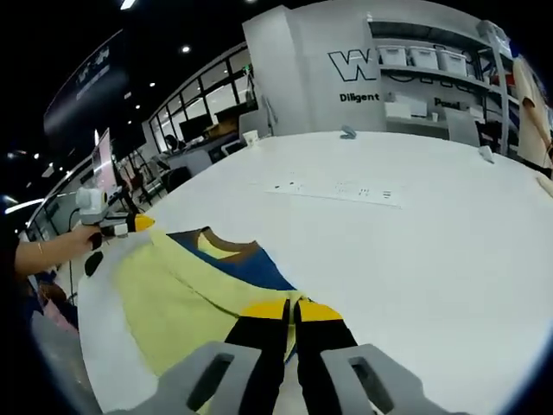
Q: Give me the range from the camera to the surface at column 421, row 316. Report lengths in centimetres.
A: I'd say 12.8 centimetres.
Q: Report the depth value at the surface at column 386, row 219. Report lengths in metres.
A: I'd estimate 0.252 metres.
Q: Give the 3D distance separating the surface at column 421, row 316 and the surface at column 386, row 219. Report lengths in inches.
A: Somewhere around 6.3 inches.
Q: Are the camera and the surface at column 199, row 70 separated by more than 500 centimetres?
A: no
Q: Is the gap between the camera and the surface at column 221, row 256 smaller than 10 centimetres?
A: no
